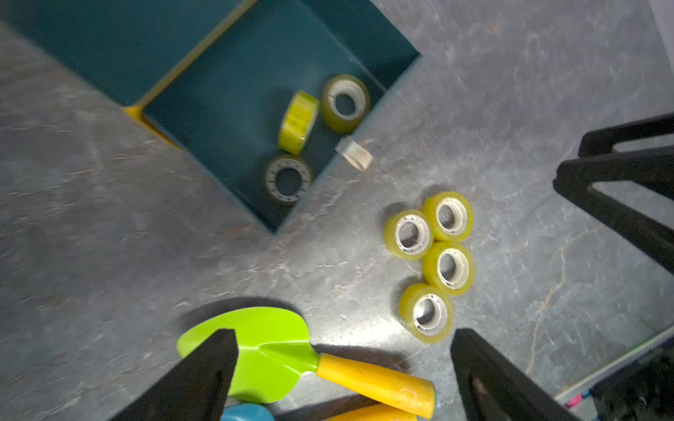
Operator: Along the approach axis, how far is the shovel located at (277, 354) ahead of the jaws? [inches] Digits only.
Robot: 2.6
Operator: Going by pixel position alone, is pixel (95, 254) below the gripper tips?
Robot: no
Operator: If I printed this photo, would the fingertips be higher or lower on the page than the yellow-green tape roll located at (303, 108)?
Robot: lower
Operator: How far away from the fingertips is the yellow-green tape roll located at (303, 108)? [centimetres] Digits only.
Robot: 15.5
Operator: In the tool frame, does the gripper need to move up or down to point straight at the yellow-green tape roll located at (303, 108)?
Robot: up
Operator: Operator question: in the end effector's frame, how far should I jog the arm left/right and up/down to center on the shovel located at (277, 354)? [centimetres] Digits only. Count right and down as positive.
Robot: [-5.4, 11.1]
